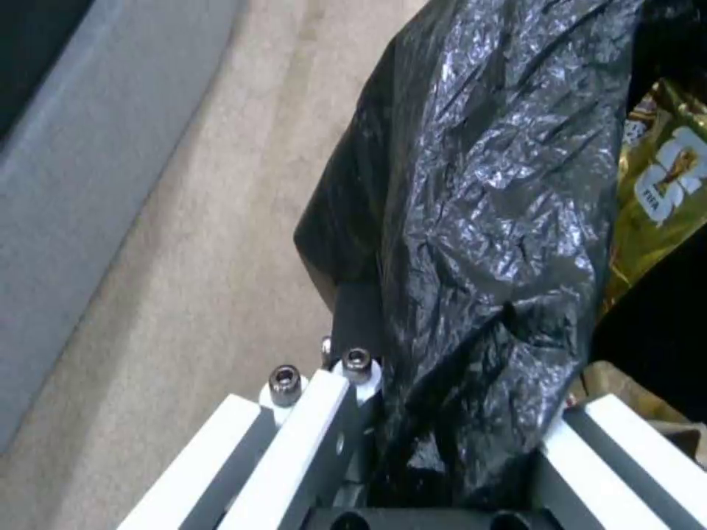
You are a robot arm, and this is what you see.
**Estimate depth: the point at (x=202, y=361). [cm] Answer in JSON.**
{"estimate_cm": 44.6}

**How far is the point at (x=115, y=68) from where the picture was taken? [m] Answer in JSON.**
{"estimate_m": 0.429}

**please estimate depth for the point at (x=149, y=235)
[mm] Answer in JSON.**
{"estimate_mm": 513}

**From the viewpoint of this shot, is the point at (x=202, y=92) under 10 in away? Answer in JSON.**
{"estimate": false}

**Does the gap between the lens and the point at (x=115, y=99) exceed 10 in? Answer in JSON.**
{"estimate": true}

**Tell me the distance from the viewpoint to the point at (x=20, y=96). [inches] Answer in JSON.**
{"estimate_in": 13.1}

